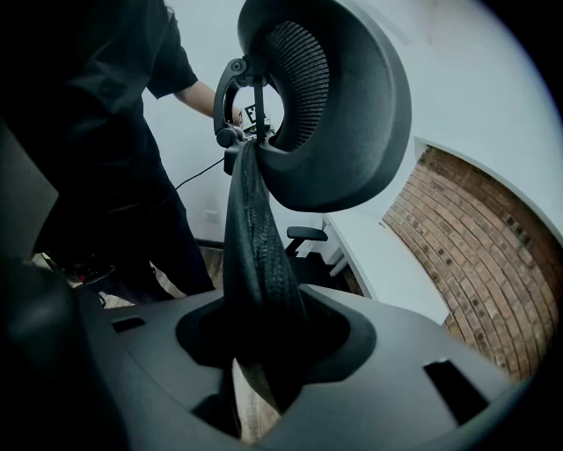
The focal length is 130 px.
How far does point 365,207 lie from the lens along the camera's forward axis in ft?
2.912

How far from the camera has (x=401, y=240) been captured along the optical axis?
750 mm

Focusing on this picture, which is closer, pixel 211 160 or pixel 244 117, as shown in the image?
pixel 244 117

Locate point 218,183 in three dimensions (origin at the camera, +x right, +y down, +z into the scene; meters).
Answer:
(-0.400, -0.253, 0.836)

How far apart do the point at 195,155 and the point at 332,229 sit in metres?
0.931

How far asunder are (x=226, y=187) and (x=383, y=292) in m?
0.998

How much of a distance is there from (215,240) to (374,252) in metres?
1.170

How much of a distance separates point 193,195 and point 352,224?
107.1 cm

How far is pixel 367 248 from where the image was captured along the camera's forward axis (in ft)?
1.812

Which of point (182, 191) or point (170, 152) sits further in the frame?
point (182, 191)

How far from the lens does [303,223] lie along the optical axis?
43.21 inches

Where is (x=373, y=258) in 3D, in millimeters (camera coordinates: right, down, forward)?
(424, 166, 508)

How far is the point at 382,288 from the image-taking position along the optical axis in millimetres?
381

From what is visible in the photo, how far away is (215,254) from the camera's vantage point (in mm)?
1110

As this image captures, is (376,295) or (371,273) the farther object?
(371,273)

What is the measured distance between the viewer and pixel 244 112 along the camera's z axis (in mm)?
320

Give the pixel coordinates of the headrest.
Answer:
[344,106]

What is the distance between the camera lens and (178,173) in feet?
2.491
